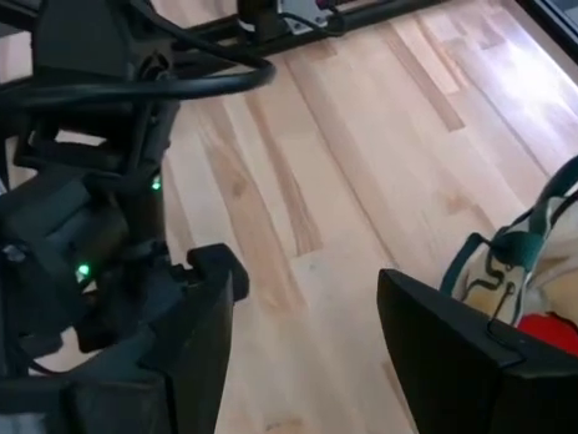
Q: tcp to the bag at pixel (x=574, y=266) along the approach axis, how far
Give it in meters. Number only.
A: 0.219
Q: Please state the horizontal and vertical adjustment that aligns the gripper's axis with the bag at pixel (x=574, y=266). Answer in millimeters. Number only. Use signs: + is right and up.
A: [249, -103]
